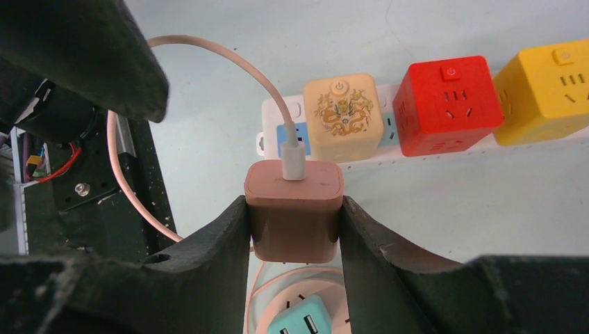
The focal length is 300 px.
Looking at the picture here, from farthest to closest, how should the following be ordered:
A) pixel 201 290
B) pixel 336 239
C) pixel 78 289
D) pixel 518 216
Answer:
pixel 518 216 > pixel 336 239 > pixel 201 290 > pixel 78 289

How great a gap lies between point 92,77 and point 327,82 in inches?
7.23

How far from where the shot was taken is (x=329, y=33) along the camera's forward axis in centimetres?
35.4

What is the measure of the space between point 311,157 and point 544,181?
224 mm

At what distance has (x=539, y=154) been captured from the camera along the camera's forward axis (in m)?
0.289

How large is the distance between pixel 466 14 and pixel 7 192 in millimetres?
559

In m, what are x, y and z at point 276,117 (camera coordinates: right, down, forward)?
(-0.020, -0.050, 0.291)

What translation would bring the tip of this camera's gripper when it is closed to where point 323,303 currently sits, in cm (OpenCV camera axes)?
(2.0, 8.2, 6.9)

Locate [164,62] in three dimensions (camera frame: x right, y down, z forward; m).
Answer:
(-0.163, -0.130, 0.364)

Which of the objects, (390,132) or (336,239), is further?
(390,132)

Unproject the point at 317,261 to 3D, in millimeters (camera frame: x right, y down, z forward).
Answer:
(10, 44, 141)

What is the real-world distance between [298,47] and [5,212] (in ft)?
1.221

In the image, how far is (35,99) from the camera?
0.261m

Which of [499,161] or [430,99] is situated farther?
[499,161]

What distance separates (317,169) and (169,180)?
23.3cm

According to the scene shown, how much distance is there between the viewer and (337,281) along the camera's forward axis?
0.889 ft

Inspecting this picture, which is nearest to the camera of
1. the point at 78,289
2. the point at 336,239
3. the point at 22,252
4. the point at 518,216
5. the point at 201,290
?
the point at 78,289

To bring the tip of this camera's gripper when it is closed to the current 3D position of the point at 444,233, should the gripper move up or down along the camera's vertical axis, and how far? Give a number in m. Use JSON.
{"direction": "down", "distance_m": 0.043}

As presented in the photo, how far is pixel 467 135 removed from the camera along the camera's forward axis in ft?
0.739

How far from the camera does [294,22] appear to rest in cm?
36.4

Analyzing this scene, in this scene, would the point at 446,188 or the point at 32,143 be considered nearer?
the point at 446,188

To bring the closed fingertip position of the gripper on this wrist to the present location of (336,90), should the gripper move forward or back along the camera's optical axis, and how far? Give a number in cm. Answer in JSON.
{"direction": "forward", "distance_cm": 7.7}

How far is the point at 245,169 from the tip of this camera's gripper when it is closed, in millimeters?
172

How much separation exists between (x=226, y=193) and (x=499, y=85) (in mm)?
267

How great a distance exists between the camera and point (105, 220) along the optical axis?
0.306 meters

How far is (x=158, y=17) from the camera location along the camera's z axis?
38.7 cm

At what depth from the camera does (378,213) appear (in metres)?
0.286
